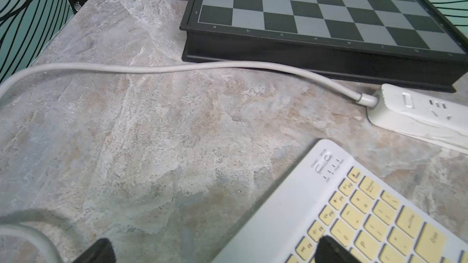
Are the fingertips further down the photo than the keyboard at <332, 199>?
Yes.

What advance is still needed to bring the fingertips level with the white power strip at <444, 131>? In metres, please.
0.123 metres.

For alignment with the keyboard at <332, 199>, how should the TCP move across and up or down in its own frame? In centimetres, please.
Shift 10.3 centimetres right and 4.3 centimetres down.

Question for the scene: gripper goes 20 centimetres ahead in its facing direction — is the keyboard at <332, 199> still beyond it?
No

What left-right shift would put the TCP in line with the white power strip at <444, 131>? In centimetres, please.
23.5 centimetres right or so.

